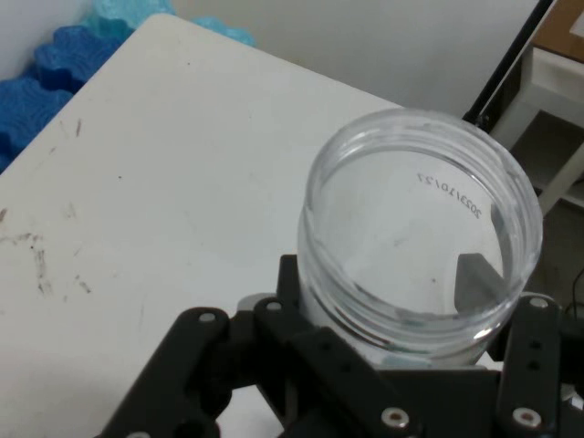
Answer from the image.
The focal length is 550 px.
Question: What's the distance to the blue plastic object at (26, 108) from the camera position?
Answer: Roughly 74.0 centimeters.

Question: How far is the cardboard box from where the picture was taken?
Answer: Roughly 120.2 centimeters.

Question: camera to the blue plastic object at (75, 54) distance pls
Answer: Roughly 81.9 centimeters.

